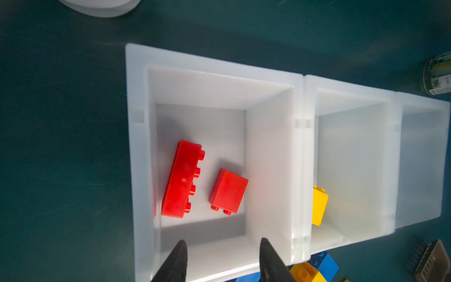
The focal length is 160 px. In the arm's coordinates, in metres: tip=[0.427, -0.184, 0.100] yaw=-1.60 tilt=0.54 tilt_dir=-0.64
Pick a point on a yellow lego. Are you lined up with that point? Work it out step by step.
Yellow lego: pixel (320, 196)
Spot straight below the gripper: (195, 200)
Error right in the picture ≈ 0.149 m
Error up in the picture ≈ -0.002 m
Picture right, in the arm's axes = (cos(yaw), sin(yaw)) = (cos(-1.60), sin(-1.60)) = (-0.029, -1.000)
Picture up, in the arm's axes = (-sin(yaw), cos(yaw)) = (1.000, -0.029)
Move = error right × picture right + error up × picture up = 0.149 × (-0.029, -1.000) + (-0.002) × (1.000, -0.029) = (-0.006, -0.149) m
New position = tip + move = (0.427, -0.184) + (-0.006, -0.149) = (0.421, -0.333) m
Distance to move = √((-0.006)² + (-0.149)²) = 0.149 m
Lined up (within 0.02 m)? 0.149 ≥ 0.02, so no
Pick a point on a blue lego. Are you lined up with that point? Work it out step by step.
Blue lego: pixel (321, 260)
Spot straight below the gripper: (195, 200)
Error right in the picture ≈ 0.184 m
Error up in the picture ≈ -0.100 m
Picture right, in the arm's axes = (cos(yaw), sin(yaw)) = (cos(-1.60), sin(-1.60)) = (-0.029, -1.000)
Picture up, in the arm's axes = (-sin(yaw), cos(yaw)) = (1.000, -0.029)
Move = error right × picture right + error up × picture up = 0.184 × (-0.029, -1.000) + (-0.100) × (1.000, -0.029) = (-0.105, -0.181) m
New position = tip + move = (0.427, -0.184) + (-0.105, -0.181) = (0.322, -0.365) m
Distance to move = √((-0.105)² + (-0.181)²) = 0.209 m
Lined up (within 0.02 m)? 0.209 ≥ 0.02, so no
